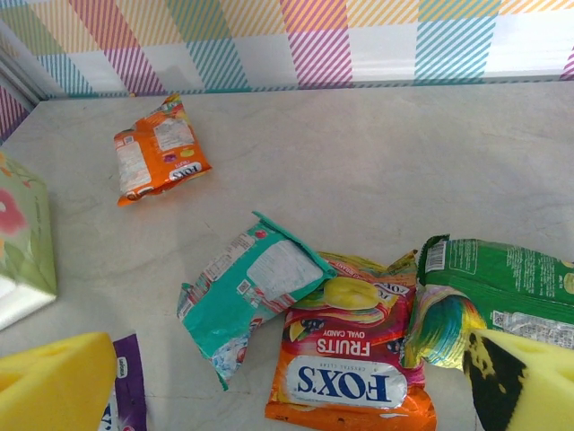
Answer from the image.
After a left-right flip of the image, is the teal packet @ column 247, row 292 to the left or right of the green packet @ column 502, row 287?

right

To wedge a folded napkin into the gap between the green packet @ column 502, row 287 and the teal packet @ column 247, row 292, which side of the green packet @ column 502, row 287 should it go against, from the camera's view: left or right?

left

